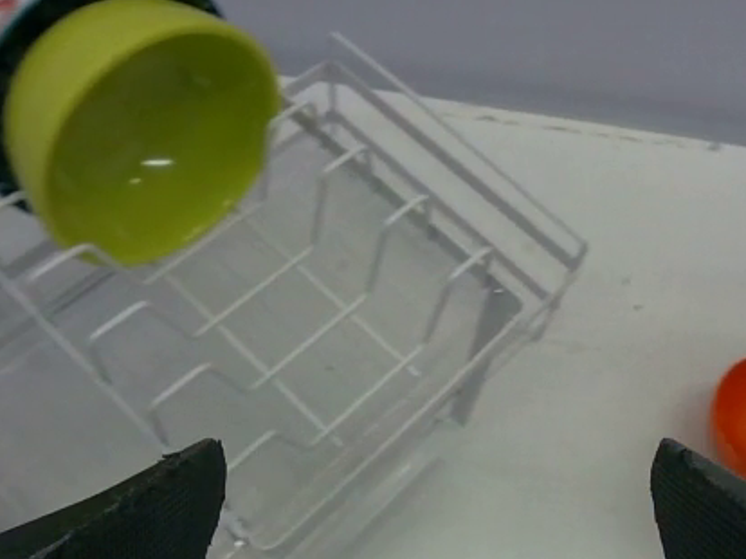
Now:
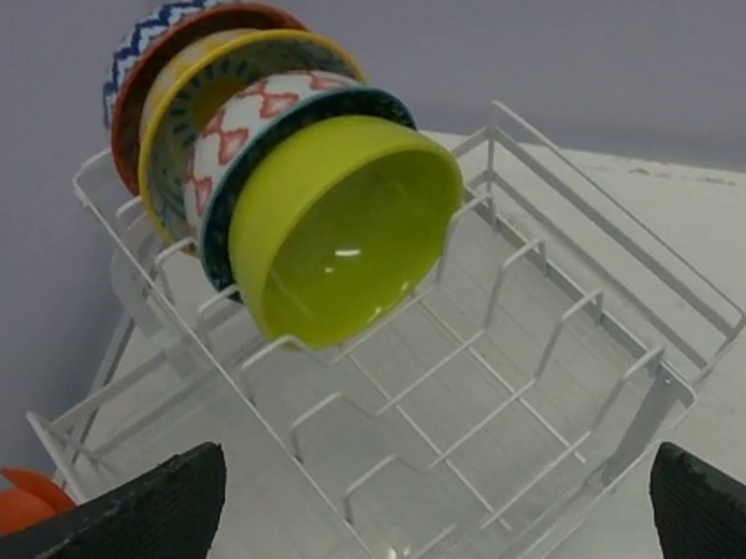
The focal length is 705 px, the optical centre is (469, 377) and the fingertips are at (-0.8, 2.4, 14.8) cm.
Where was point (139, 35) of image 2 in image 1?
out of view
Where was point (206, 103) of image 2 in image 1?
out of view
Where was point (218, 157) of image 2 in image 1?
out of view
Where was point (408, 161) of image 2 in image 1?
[212, 53]
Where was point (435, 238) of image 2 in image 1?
[252, 146]
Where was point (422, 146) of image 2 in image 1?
[223, 32]
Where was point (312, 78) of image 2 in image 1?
out of view
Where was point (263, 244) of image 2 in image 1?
[40, 129]
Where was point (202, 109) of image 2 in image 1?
out of view
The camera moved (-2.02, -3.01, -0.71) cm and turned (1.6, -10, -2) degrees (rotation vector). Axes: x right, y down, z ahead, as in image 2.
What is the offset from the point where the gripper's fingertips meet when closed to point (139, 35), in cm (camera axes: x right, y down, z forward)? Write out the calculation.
Match in image 1: out of view, so can't triangulate
Estimated depth ≈ 30.1 cm
Right of the camera ≈ -14.3 cm
Down from the camera ≈ -14.8 cm
From the fingertips = (right, down, depth) - fingertips = (-14.3, -14.8, 30.1) - (-0.8, 2.4, 14.8) = (-13.5, -17.2, 15.3) cm
Is that point where the fingertips would close? no
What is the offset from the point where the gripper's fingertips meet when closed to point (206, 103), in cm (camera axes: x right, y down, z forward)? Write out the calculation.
Match in image 1: out of view, so can't triangulate
Estimated depth ≈ 29.6 cm
Right of the camera ≈ -11.2 cm
Down from the camera ≈ -11.6 cm
From the fingertips = (right, down, depth) - fingertips = (-11.2, -11.6, 29.6) - (-0.8, 2.4, 14.8) = (-10.4, -14.0, 14.8) cm
Is that point where the fingertips would close? no
